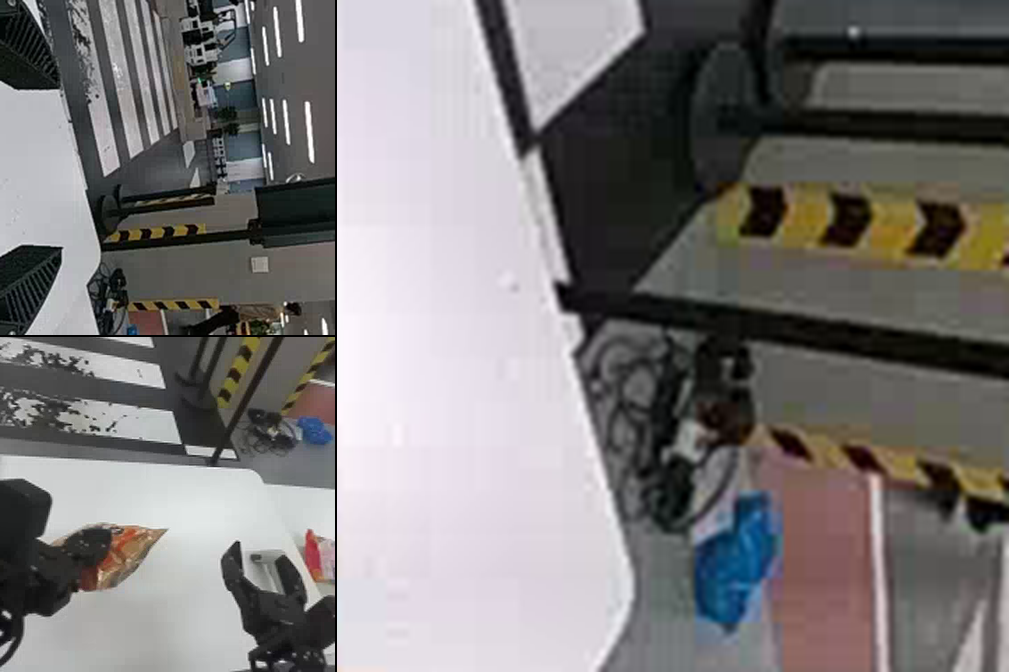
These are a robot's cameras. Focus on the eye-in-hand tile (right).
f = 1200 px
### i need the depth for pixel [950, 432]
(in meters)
Approximately 2.76 metres.

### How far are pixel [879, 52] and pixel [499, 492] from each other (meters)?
The distance is about 2.27 metres.

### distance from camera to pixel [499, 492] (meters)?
About 0.71 metres.

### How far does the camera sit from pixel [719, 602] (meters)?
It's 2.97 metres away.

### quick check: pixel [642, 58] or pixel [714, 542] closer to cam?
Going with pixel [642, 58].

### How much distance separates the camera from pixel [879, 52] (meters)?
Approximately 2.79 metres.

